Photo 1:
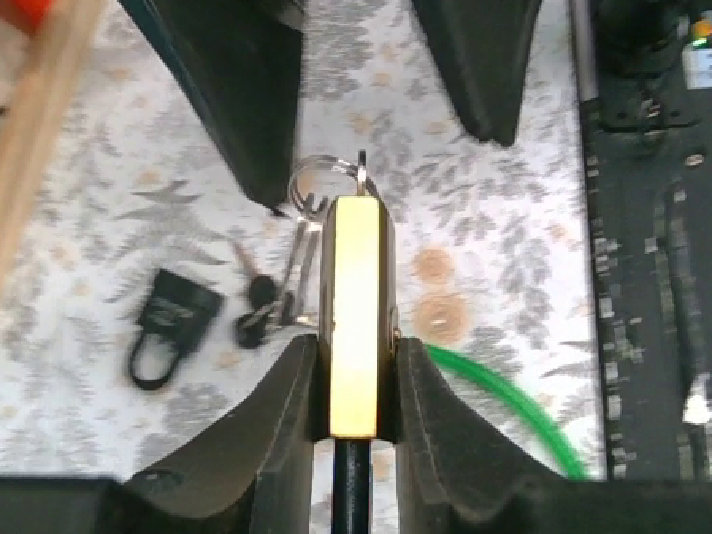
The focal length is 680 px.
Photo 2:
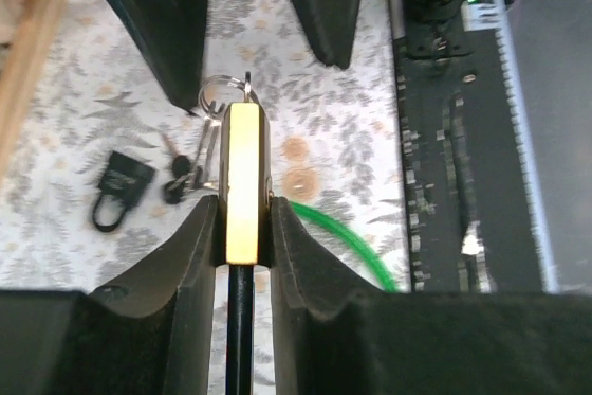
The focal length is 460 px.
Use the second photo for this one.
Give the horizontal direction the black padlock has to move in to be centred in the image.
right
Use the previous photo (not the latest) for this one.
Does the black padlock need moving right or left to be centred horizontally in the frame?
right
